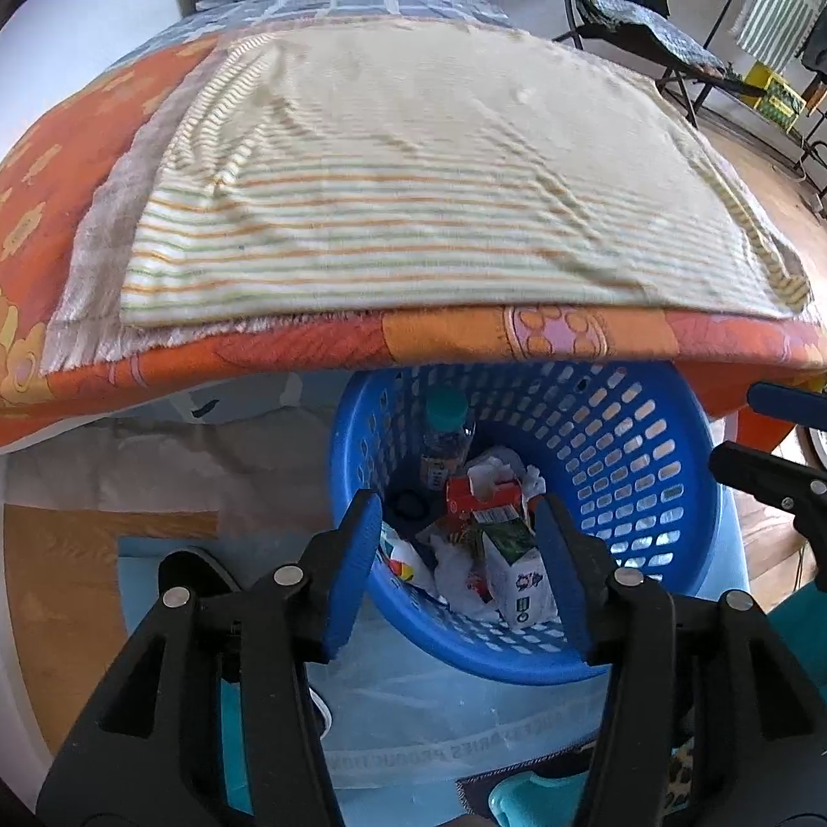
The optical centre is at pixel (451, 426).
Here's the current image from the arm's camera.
quick one: x, y, z of the bottle from the camera in inches? axes x right, y down, z forward.
=> (-0.2, 1.0, 12.2)
